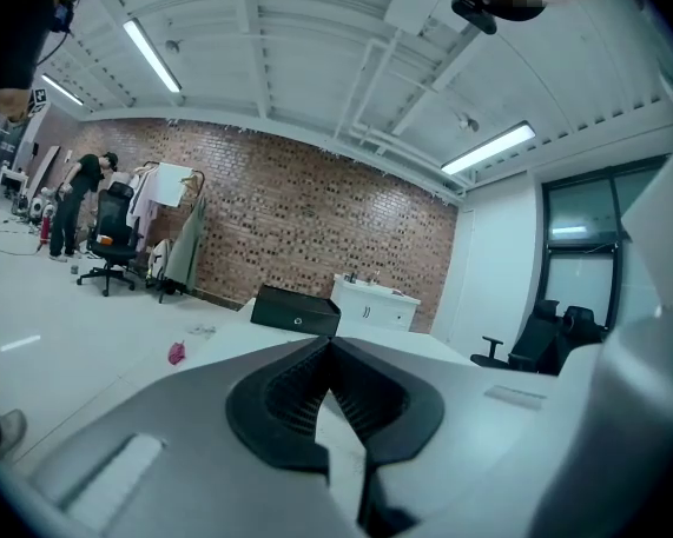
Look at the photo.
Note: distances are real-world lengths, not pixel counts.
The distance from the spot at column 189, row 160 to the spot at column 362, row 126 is 2.43 meters.
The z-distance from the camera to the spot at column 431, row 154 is 2.17 meters.
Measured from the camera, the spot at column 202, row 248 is 1.97 meters away.
